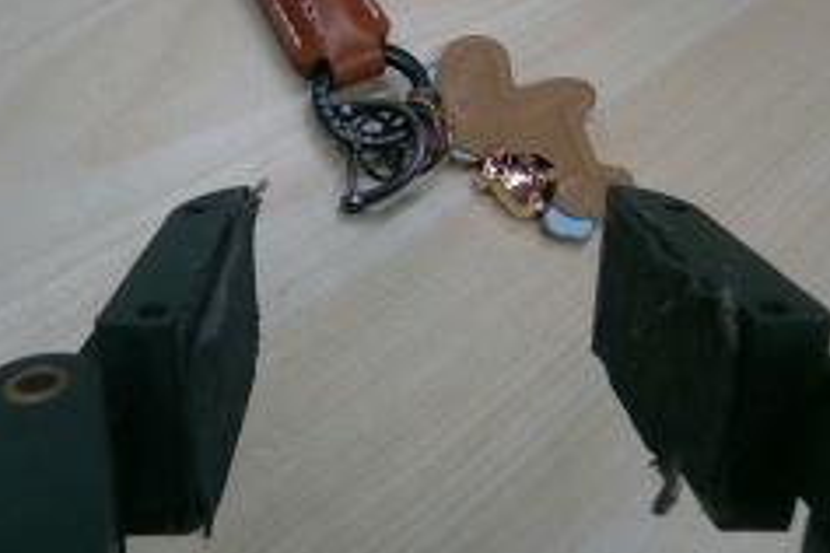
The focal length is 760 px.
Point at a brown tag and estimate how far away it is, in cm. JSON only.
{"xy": [327, 19], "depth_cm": 17.5}
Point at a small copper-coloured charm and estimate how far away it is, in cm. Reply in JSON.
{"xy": [513, 176], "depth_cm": 17.9}
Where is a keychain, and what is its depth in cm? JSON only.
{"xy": [471, 120], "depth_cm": 18.3}
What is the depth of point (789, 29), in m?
0.227
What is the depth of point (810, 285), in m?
0.194
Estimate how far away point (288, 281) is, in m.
0.161
